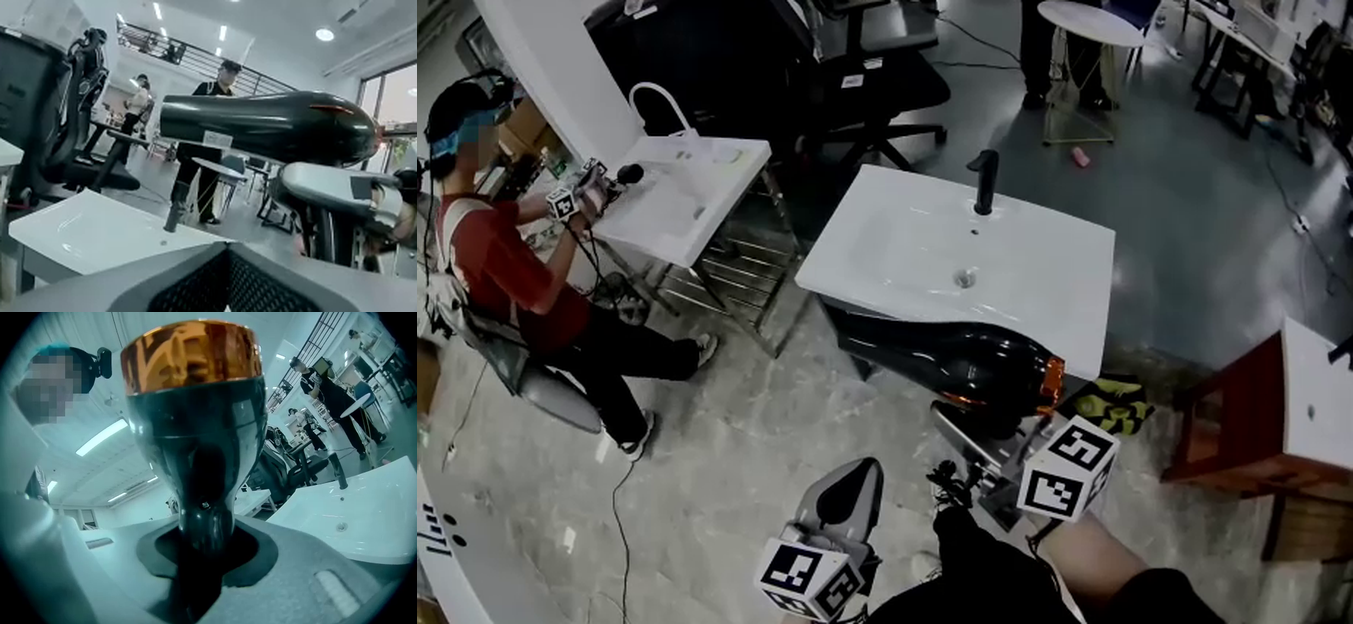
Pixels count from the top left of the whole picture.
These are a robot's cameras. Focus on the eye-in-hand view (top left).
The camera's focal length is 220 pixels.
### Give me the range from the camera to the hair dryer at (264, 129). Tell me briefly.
The camera sees the hair dryer at (264, 129) at a depth of 0.193 meters.

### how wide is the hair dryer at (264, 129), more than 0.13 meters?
No

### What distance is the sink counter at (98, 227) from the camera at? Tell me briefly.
Measured from the camera, the sink counter at (98, 227) is 0.555 meters away.

